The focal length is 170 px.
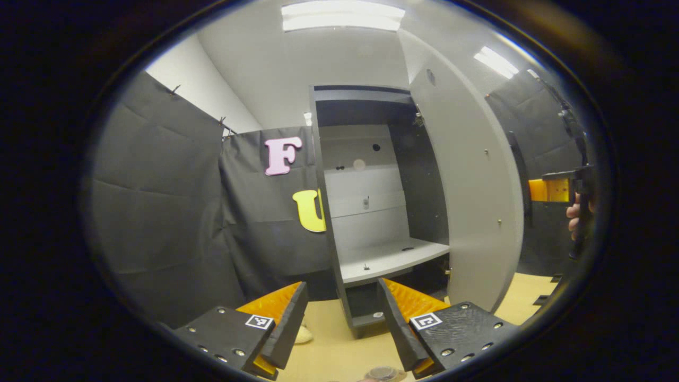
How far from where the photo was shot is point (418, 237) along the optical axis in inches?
22.57

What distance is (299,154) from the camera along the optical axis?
984 mm

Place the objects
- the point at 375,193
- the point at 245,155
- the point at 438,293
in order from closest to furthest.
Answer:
the point at 438,293 < the point at 375,193 < the point at 245,155

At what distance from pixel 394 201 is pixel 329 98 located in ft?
1.56

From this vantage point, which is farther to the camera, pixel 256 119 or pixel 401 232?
pixel 256 119

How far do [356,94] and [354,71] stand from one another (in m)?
1.77

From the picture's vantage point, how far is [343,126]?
2.022 ft

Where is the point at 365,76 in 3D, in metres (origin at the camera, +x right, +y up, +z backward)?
(0.328, 1.663, -1.638)

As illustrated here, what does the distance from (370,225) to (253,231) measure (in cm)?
60.2

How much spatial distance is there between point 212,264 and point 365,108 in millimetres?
985

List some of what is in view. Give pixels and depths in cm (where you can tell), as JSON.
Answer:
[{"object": "grey cabinet", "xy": [371, 212], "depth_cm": 62.0}, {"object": "light wooden desk", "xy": [339, 339]}, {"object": "coaster", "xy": [383, 373]}]

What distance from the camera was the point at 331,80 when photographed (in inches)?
67.29

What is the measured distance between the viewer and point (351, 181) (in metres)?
0.61

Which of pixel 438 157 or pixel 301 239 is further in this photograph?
pixel 301 239

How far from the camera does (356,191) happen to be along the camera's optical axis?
61.6 cm

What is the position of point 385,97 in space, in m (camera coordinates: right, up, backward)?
(0.144, 0.340, -0.437)

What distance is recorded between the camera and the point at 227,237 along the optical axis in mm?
738

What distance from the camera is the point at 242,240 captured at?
0.77 metres
